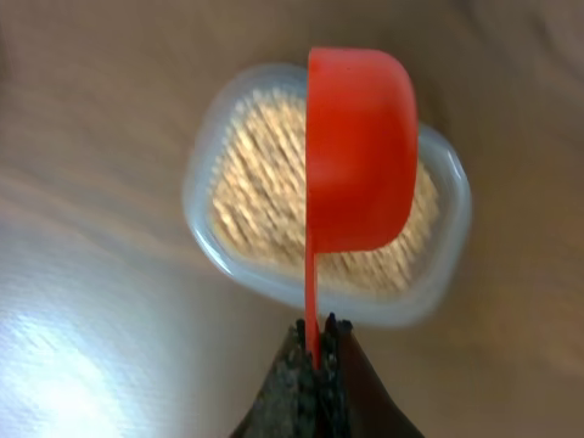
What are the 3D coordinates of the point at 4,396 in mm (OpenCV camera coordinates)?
(-189, 117, 266)

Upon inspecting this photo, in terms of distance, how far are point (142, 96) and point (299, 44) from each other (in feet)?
0.381

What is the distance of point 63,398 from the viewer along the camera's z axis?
27.4cm

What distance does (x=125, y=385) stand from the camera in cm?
28.1

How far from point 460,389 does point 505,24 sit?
0.313m

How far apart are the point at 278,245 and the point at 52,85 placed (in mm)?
177

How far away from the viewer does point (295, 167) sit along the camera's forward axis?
23.8 cm

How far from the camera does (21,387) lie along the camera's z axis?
0.268 m

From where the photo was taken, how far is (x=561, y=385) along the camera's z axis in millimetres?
357

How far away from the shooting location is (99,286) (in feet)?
0.893

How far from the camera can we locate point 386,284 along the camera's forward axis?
25.9cm

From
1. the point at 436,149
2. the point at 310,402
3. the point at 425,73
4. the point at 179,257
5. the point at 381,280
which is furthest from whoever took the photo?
the point at 425,73

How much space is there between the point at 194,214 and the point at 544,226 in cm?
30.7

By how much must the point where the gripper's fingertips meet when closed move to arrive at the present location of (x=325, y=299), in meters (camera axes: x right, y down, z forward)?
(0.017, 0.014, 0.141)

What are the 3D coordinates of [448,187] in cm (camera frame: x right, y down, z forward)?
(10.0, -2.0, 24.9)

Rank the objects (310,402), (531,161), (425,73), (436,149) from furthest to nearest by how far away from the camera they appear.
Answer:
(531,161) > (425,73) > (436,149) > (310,402)

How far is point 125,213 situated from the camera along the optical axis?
0.271 meters

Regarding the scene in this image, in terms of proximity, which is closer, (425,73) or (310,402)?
(310,402)

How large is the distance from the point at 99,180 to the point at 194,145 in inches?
2.61

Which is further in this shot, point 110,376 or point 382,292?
point 110,376

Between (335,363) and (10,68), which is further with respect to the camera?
(10,68)

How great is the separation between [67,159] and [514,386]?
40.4cm

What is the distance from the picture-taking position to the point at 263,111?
0.726 feet

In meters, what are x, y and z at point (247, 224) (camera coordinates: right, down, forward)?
(-0.025, 0.003, 0.231)

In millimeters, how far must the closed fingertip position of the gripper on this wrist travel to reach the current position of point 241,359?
217

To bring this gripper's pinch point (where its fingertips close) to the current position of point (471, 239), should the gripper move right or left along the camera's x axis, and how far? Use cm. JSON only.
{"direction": "right", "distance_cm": 14.8}

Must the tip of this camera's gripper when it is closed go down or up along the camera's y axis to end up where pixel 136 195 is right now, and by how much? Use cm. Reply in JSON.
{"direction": "up", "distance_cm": 5.0}
